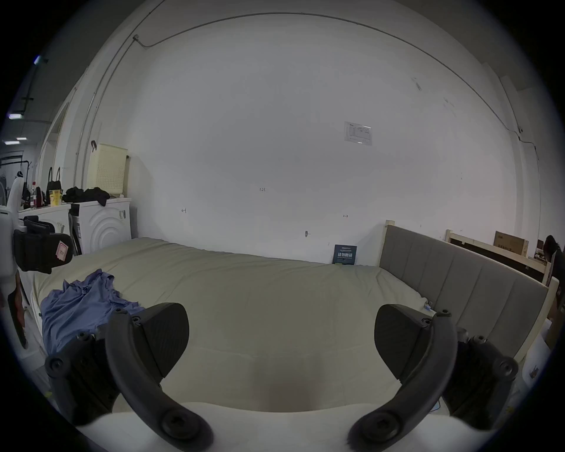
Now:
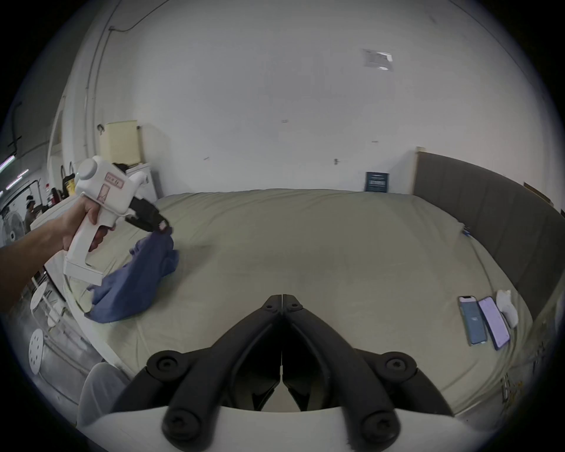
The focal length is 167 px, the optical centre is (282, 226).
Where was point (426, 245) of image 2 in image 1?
hidden
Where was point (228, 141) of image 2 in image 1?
[207, 199]
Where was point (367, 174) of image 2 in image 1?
[336, 247]
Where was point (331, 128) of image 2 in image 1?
[306, 201]
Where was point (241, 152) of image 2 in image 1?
[217, 212]
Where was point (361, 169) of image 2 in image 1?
[330, 241]
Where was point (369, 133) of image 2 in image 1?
[341, 208]
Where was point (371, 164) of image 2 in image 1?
[340, 237]
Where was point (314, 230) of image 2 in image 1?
[275, 311]
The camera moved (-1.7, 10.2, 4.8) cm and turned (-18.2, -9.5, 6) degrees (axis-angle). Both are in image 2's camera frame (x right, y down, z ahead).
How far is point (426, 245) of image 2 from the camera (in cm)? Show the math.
Same point in image 1: hidden, so can't triangulate
Estimated depth ≈ 42.8 cm
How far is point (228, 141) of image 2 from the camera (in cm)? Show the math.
Same point in image 1: (207, 199)
Lens distortion: too large to triangulate
Estimated depth ≈ 110.9 cm
